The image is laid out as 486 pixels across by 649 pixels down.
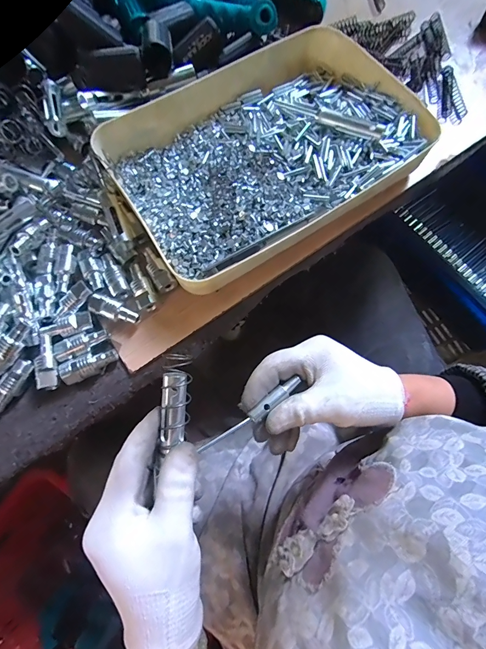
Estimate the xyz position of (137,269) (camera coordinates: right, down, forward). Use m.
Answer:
(-0.110, -0.057, 0.341)

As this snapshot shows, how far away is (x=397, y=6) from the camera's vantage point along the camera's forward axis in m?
0.477

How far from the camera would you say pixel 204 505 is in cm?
41.1

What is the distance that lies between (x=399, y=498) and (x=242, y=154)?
0.364m

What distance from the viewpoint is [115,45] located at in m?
0.372

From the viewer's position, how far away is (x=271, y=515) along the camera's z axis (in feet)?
1.339

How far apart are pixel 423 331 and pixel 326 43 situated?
407mm

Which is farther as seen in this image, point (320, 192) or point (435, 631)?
point (320, 192)

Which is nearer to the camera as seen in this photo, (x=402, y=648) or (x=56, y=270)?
(x=402, y=648)

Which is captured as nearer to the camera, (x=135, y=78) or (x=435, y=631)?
(x=435, y=631)

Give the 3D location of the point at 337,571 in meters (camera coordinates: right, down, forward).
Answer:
(0.056, 0.147, 0.196)

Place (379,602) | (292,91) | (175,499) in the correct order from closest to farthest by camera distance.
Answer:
(379,602)
(175,499)
(292,91)

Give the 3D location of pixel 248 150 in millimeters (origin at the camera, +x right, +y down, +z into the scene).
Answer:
(6, -200, 377)

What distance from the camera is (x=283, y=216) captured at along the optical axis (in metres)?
0.326

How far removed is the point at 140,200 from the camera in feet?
1.187

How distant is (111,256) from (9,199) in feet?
0.438

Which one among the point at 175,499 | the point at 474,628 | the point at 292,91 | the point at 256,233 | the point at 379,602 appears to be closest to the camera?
the point at 474,628

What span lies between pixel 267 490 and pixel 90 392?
10.05 inches

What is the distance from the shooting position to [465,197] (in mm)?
687

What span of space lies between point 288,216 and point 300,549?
0.930ft

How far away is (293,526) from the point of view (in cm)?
27.8

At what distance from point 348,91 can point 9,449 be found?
541 millimetres

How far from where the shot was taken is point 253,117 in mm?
405
